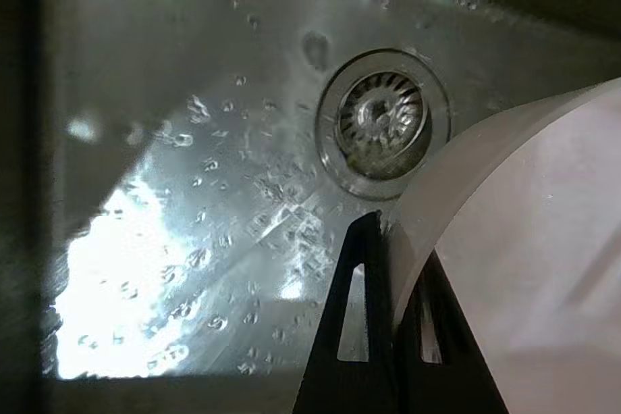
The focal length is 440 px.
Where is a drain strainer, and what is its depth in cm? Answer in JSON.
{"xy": [383, 119], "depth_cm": 35.5}
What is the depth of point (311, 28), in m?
0.317
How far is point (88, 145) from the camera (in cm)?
28.9
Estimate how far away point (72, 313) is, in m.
0.315
